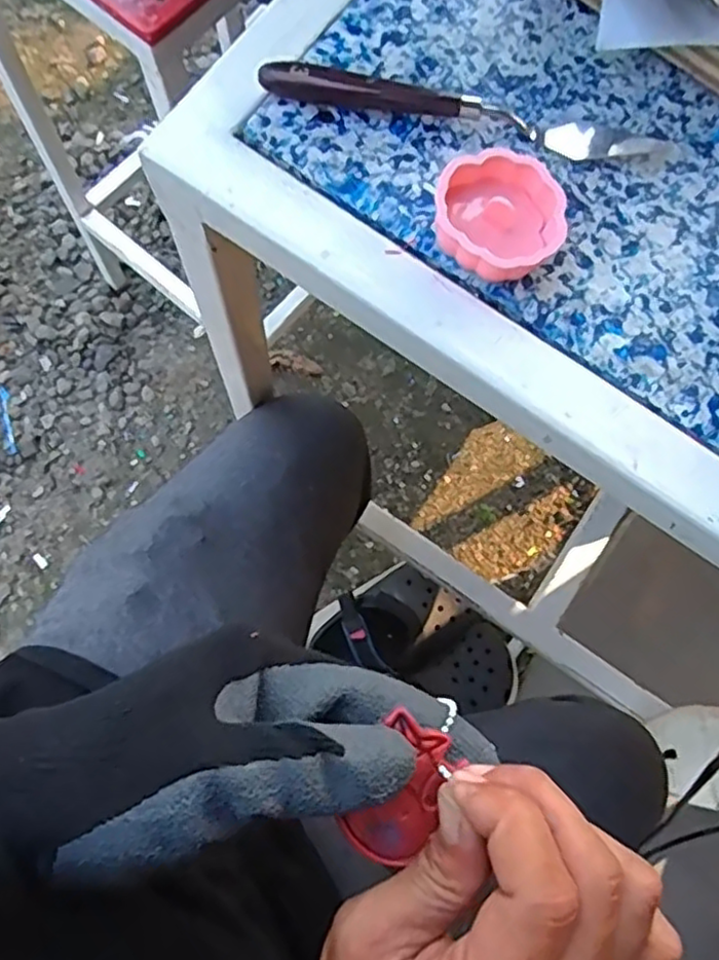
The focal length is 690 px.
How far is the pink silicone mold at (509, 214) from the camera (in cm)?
30.7
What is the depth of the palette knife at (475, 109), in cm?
32.2
